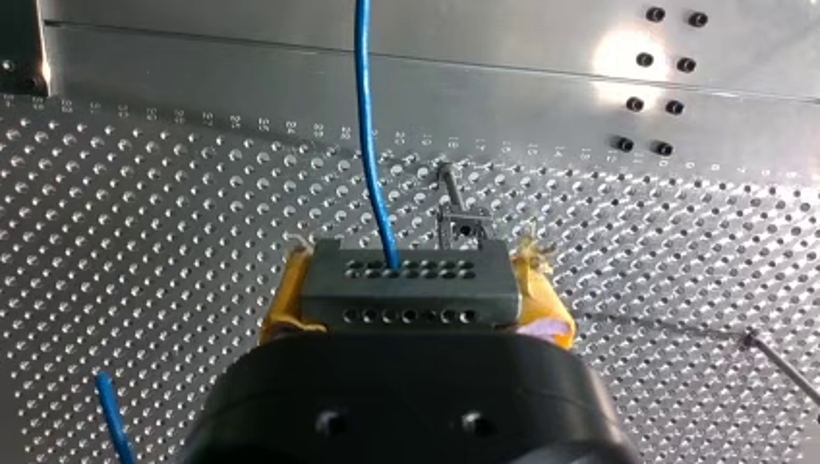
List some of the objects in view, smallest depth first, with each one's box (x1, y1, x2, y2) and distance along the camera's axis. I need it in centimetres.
1. black screw: [677, 58, 696, 73]; 41.4 cm
2. metal rod: [439, 162, 466, 211]; 43.7 cm
3. metal rod: [748, 333, 820, 406]; 48.6 cm

